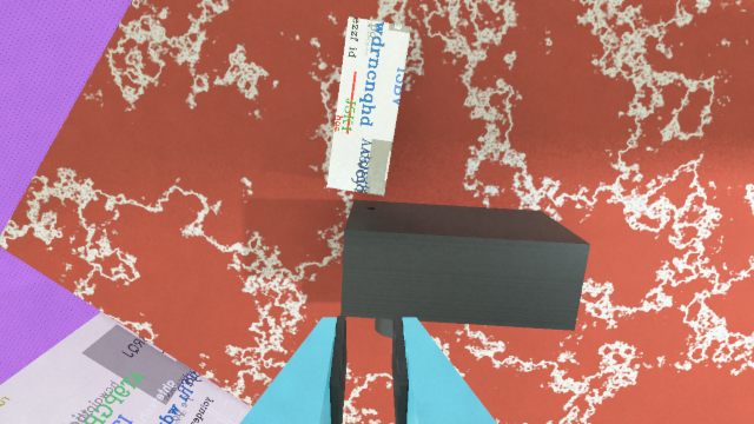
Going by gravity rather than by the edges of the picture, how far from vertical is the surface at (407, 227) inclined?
~1°
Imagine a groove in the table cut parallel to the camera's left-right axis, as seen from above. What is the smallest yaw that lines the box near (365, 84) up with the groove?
~81°
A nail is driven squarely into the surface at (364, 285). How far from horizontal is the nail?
~90°
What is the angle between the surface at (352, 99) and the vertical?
~90°
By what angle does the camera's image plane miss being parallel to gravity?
~76°
